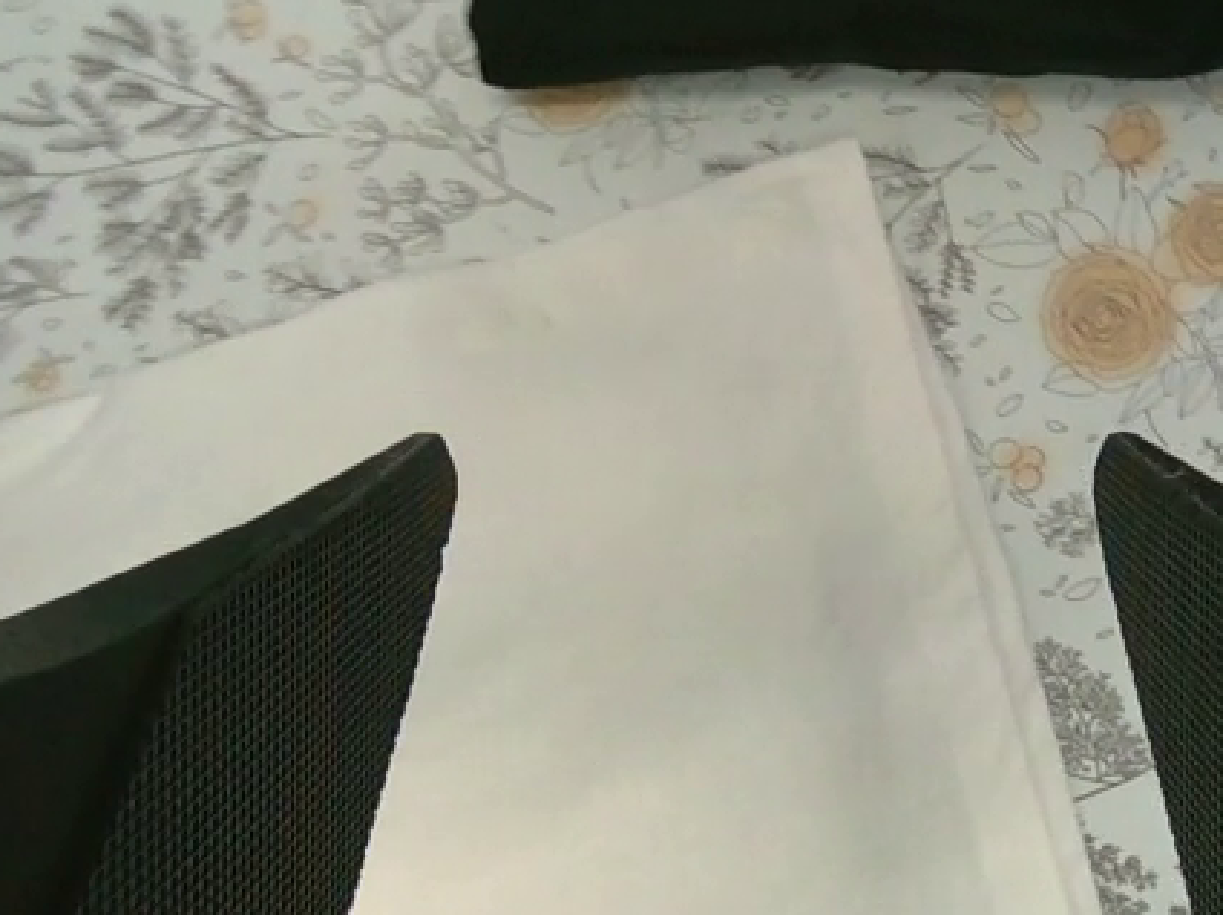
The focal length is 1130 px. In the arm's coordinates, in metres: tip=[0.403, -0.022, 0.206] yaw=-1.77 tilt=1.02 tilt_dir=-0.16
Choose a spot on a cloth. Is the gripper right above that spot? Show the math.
Cloth: at (726, 743)
Where the gripper would land: (822, 478)
Error right in the image ≈ -0.028 m
Error up in the image ≈ -0.077 m
Image right, in the arm's axes = (cos(yaw), sin(yaw)) = (cos(-1.77), sin(-1.77)) = (-0.198, -0.980)
Image up, in the arm's axes = (-sin(yaw), cos(yaw)) = (0.980, -0.198)
Move = error right · image right + error up · image up = -0.028 · (-0.198, -0.980) + (-0.077) · (0.980, -0.198) = (-0.070, 0.043) m
Goal = tip + move = (0.403, -0.022) + (-0.070, 0.043) = (0.333, 0.021) m
Distance to move = √((-0.070)² + 0.043²) = 0.082 m
Lined up (within 0.02 m)? 0.082 ≥ 0.02, so no
